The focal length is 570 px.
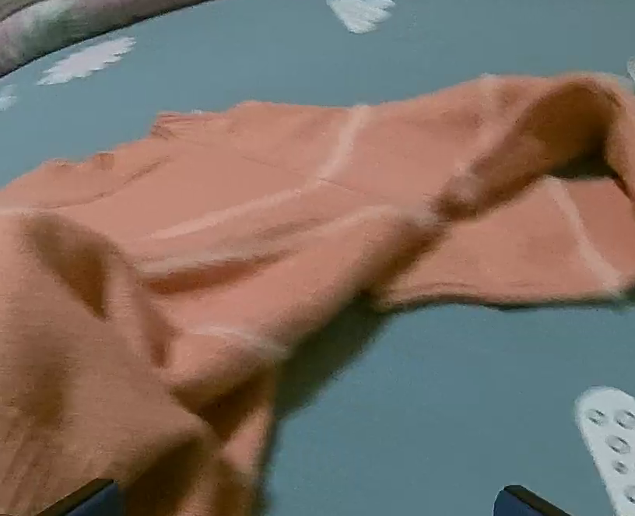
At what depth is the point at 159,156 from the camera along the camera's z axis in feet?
1.473

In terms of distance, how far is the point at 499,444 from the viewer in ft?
0.745

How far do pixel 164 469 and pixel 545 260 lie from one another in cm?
21.2

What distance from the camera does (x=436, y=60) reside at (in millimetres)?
501

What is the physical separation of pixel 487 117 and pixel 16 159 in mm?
464

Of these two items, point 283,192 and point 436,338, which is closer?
point 436,338

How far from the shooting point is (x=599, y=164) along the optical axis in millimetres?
336

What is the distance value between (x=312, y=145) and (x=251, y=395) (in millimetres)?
216

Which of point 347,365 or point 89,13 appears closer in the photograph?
point 347,365

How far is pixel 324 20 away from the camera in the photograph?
0.631 meters

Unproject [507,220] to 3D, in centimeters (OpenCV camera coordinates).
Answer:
(10.5, -2.3, 30.9)

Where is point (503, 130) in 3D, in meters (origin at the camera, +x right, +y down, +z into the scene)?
(0.103, -0.074, 0.310)

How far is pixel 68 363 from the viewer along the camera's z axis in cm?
18.5

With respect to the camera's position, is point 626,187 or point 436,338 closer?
point 436,338

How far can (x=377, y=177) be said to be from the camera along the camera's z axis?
0.358 metres

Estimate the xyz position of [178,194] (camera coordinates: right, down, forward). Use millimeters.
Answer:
(-98, -46, 403)

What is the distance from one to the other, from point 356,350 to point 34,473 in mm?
160

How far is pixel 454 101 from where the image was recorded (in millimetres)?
389

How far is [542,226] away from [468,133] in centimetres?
10.2

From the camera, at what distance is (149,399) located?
0.642 ft

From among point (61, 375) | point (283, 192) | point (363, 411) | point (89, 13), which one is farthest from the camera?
point (89, 13)

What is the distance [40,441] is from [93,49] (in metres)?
0.750

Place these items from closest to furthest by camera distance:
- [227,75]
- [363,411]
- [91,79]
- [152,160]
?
[363,411]
[152,160]
[227,75]
[91,79]
